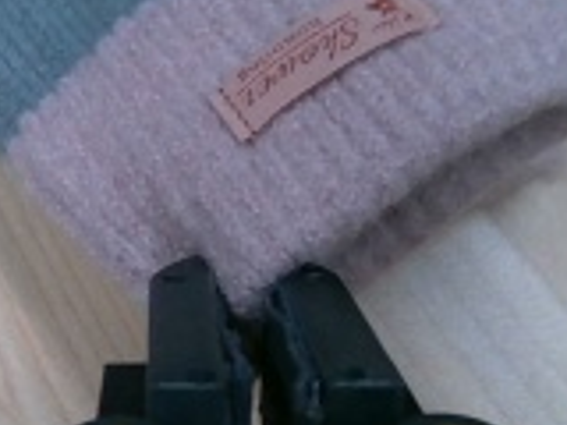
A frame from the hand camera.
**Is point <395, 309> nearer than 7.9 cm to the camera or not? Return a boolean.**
False

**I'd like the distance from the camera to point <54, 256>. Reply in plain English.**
Measured from the camera, point <54, 256> is 13.7 cm away.

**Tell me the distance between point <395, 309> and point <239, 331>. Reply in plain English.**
The direct distance between point <395, 309> and point <239, 331> works out to 5.4 cm.

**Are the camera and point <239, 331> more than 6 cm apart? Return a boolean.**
True

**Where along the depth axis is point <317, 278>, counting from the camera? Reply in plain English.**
The z-distance from the camera to point <317, 278> is 9.5 cm.

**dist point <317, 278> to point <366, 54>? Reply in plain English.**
From point <317, 278> to point <366, 54> it is 3.6 cm.

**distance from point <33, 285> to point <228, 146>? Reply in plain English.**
The straight-line distance between point <33, 285> and point <228, 146> is 4.8 cm.

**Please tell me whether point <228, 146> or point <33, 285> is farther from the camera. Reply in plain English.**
Ranking point <228, 146> and point <33, 285> by depth, the farther comes out as point <33, 285>.

